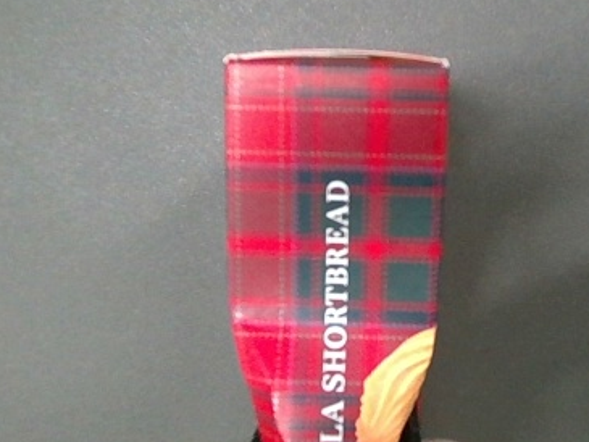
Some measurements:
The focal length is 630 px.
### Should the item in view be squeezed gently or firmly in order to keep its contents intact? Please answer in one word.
Gently

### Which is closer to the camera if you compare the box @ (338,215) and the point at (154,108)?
the box @ (338,215)

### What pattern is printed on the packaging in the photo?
Red tartan plaid

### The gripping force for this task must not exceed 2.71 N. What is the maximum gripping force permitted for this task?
The maximum permitted gripping force is 2.71 N.

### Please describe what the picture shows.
The picture shows a red tartan shortbread box with white lettering against a plain dark grey surface.

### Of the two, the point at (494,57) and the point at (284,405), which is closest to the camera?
the point at (284,405)

